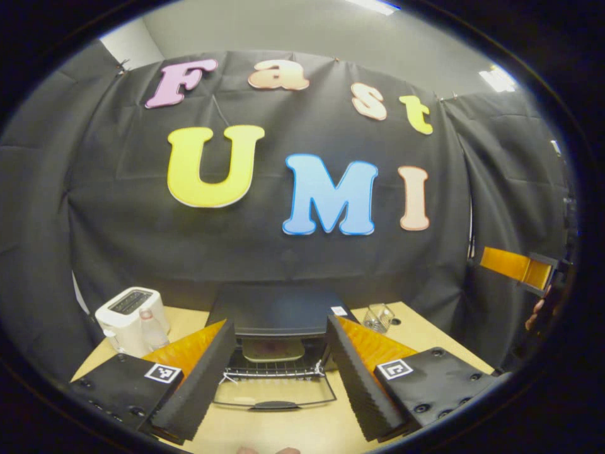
**Now determine: the surface at <310, 133> or the surface at <440, 163>, which is farther from the camera?**
surface at <440, 163>

**Now determine: the surface at <429, 190> or the surface at <154, 99>, which is farther from the camera?**
surface at <429, 190>

**please estimate depth for the surface at <245, 101>
[centimetres] Number only.**
62.9

**Camera-to-surface at <393, 328> range (centimetres)? Number only.**
63.7

**So how far away from us is the surface at <126, 164> in this picture (centimetres)? Number only.**
52.6

